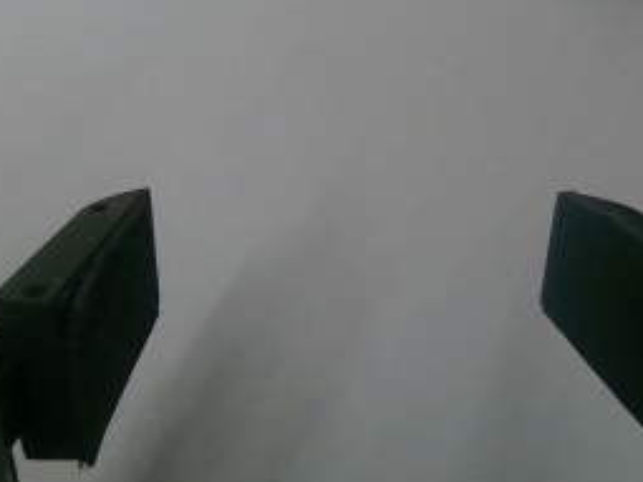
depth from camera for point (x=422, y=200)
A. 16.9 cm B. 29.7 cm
A.
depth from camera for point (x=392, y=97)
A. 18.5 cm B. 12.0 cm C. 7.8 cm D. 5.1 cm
A.
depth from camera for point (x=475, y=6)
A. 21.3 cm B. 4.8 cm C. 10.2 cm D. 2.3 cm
A.
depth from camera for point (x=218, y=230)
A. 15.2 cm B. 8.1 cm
A.
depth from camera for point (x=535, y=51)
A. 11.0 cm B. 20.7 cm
B.
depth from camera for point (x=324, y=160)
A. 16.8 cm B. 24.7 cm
A.
